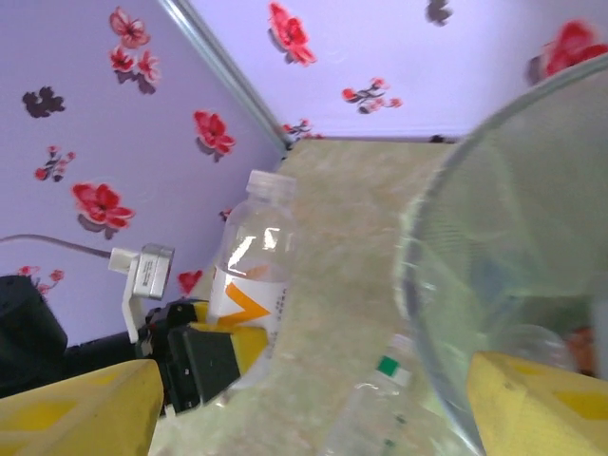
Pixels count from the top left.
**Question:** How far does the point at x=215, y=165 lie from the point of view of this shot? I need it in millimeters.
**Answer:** 829 mm

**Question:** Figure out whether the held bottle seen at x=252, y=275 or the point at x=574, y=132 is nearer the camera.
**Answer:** the point at x=574, y=132

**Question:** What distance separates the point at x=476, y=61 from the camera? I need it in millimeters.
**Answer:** 497 mm

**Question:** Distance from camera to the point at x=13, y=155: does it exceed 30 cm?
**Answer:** yes

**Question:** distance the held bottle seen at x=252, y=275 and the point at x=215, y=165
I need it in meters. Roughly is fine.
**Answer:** 0.58 m

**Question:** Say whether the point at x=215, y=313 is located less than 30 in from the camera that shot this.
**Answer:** yes

